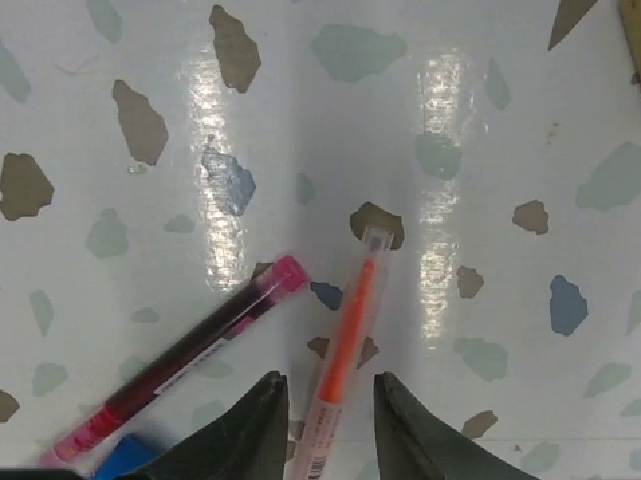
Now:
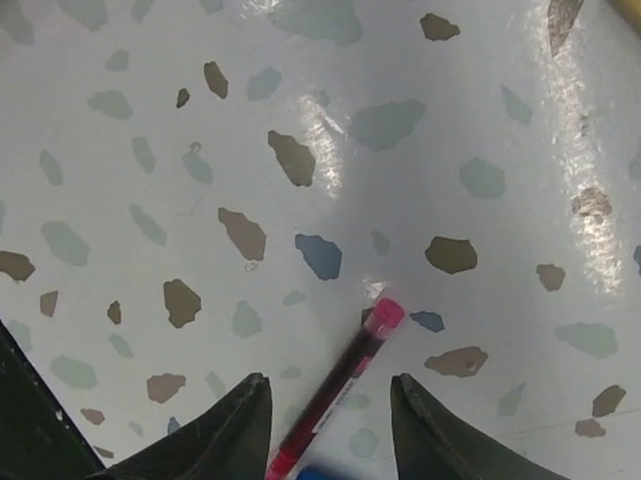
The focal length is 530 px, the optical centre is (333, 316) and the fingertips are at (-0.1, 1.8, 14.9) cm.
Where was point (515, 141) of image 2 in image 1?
[483, 125]
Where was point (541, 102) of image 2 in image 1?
[521, 92]
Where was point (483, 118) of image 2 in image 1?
[460, 87]
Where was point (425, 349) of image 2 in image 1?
[314, 326]
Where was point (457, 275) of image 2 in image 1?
[376, 253]
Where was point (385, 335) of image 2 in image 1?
[277, 298]
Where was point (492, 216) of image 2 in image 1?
[434, 199]
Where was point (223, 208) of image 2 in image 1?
[122, 81]
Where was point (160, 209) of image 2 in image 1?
[31, 52]
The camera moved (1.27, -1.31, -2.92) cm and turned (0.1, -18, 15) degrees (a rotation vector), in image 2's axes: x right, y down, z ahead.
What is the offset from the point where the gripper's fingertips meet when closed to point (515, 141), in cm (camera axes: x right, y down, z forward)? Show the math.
Match in image 1: (483, 125)
Lens distortion: small
Corrected for the turn = (483, 125) rotated by (-0.1, 18, -15) degrees = (618, 40)
Shift in x = 618 - 515 = 103 px
Pixels from centre = 618 - 333 = 285 px
Depth = (focal length * move right - pixels from centre * move ahead) / shift = (530 * 1.27 - 285 * (-2.92)) / 103 = (673.1 - (-832.2)) / 103 = 1505.3 / 103 = 14.6 cm
Right of the camera = (x - centre x) * depth / focal length = (515 - 333) * 14.6 / 530 = 5.0 cm
Down from the camera = (y - centre y) * depth / focal length = (141 - 316) * 14.6 / 530 = -4.8 cm
Offset = (right, down, depth) - fingertips = (5.0, -4.8, 14.6) - (-0.1, 1.8, 14.9) = (5.1, -6.6, -0.3) cm
Would the fingertips close on that exact spot? no
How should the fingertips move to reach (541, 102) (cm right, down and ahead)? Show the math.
Match in image 1: (521, 92)
Lens distortion: small
Corrected for the turn = (521, 92) rotated by (-0.1, 18, -15) degrees = (655, -15)
Shift in y = -15 - 102 = -117 px
Pixels from centre = -15 - 316 = -331 px
Depth = (focal length * move down - pixels from centre * move ahead) / shift = (530 * (-1.31) - (-331) * (-2.92)) / (-117) = (-694.3 - 966.52) / (-117) = -1660.82 / (-117) = 14.2 cm
Right of the camera = (x - centre x) * depth / focal length = (541 - 333) * 14.2 / 530 = 5.6 cm
Down from the camera = (y - centre y) * depth / focal length = (102 - 316) * 14.2 / 530 = -5.7 cm
Offset = (right, down, depth) - fingertips = (5.6, -5.7, 14.2) - (-0.1, 1.8, 14.9) = (5.7, -7.5, -0.7) cm
Would the fingertips close on that exact spot? no
